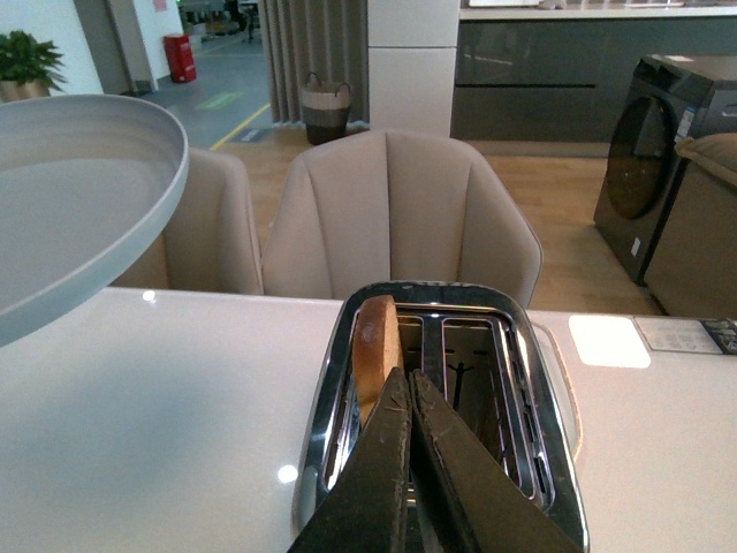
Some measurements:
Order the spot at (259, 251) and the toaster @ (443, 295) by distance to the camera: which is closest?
the toaster @ (443, 295)
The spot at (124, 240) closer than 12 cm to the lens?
no
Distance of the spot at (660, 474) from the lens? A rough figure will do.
about 47 cm
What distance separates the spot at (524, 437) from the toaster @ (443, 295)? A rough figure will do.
about 14 cm
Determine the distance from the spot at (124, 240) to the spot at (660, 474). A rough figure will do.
about 53 cm
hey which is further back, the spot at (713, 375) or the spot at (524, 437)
the spot at (713, 375)
